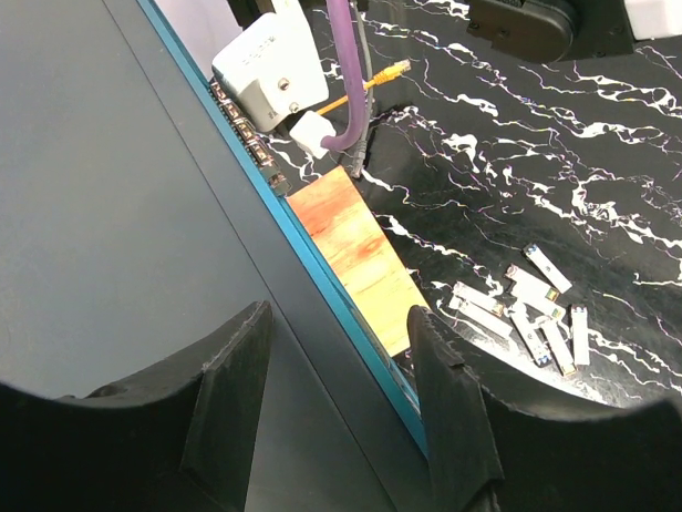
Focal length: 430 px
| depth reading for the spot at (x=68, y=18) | 0.224 m |
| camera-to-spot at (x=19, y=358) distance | 0.187 m |
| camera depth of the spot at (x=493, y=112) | 0.503 m |
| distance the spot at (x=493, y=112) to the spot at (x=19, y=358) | 0.497 m |
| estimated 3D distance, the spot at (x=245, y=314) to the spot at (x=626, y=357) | 0.425 m |
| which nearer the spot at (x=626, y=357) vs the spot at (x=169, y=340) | the spot at (x=169, y=340) |
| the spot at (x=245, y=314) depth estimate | 0.132 m |
